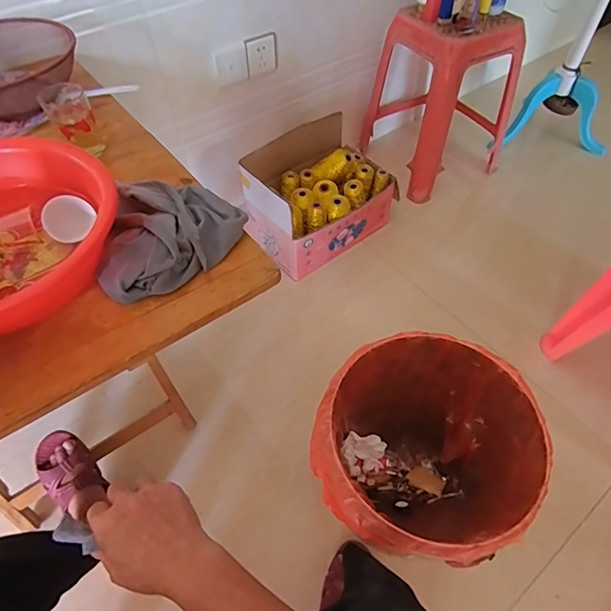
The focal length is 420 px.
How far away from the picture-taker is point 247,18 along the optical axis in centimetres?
96.5

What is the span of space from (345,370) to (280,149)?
702 millimetres

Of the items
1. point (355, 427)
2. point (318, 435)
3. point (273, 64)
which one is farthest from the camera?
point (273, 64)

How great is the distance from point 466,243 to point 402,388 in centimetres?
66.8

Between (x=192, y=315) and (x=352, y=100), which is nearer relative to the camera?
(x=192, y=315)

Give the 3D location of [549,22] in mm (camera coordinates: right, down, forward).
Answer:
(1001, -1162, 1733)

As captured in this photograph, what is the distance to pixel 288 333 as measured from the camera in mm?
1083

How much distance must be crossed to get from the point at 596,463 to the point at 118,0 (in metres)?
1.304

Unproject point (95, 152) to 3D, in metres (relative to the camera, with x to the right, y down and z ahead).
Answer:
(-0.302, -0.219, 0.607)

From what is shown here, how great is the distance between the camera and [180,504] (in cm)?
38.3

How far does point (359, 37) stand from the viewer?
1216mm

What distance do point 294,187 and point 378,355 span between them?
0.629 m

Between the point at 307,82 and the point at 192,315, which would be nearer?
the point at 192,315

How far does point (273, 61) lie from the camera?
1.082 metres

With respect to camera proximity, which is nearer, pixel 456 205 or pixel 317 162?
pixel 317 162

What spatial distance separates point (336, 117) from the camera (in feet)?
3.878

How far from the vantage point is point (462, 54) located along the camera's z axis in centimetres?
105.0

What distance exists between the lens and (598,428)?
89.8cm

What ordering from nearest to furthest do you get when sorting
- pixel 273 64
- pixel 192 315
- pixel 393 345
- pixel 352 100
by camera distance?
1. pixel 192 315
2. pixel 393 345
3. pixel 273 64
4. pixel 352 100

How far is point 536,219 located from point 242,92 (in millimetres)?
1001

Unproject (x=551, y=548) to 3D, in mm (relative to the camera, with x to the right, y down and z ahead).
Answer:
(453, 448, 777)

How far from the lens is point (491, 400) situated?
2.329 feet

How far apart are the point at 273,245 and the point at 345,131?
1.826 feet
